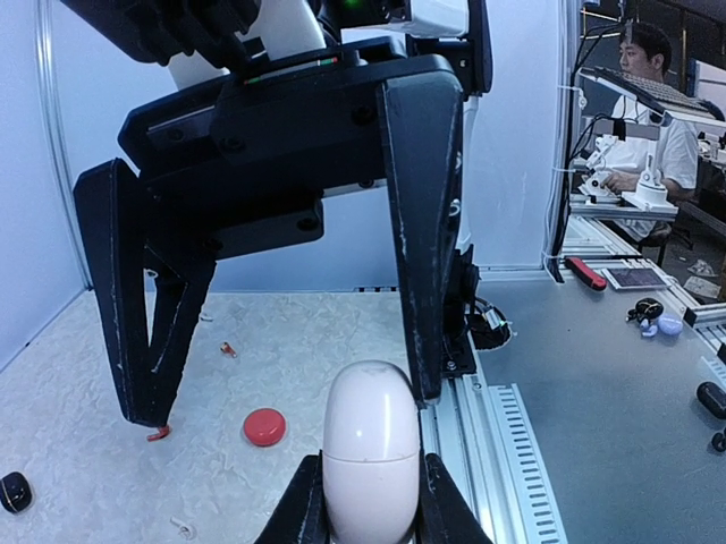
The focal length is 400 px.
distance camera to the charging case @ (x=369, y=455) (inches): 2.7
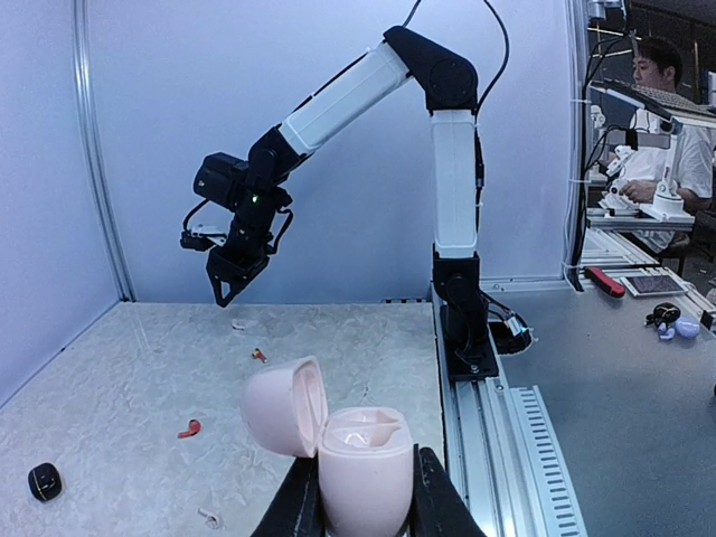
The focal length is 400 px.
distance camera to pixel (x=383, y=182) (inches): 28.5
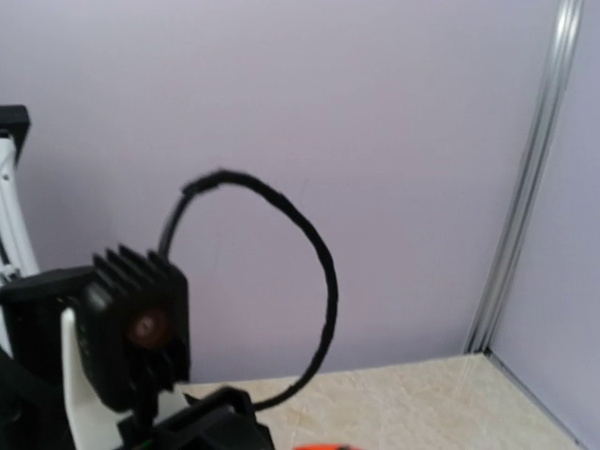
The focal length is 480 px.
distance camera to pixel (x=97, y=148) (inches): 22.4
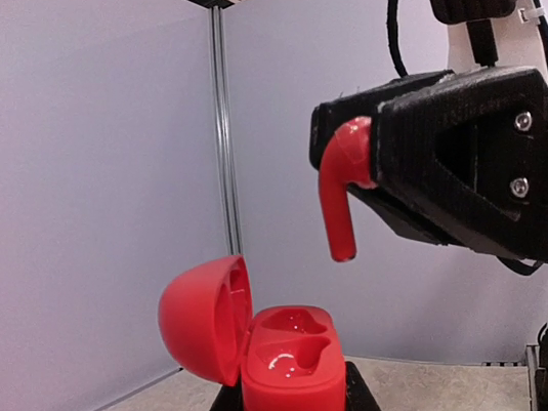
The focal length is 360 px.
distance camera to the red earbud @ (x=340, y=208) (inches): 3.2
